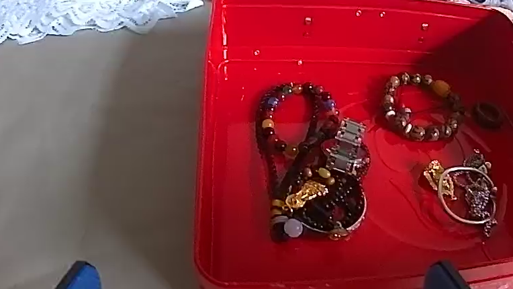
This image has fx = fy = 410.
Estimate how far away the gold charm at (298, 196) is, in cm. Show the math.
Real size ~ 2.5 cm
Endpoints: (286, 204), (322, 184)
Apparent size = sqrt((322 - 286)**2 + (204 - 184)**2) = 41 px
Distance = focal length * real size / apparent size = 410 * 2.5 / 41 = 25.0 cm
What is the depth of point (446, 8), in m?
0.305
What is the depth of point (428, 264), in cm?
22.3
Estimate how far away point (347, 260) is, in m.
0.224
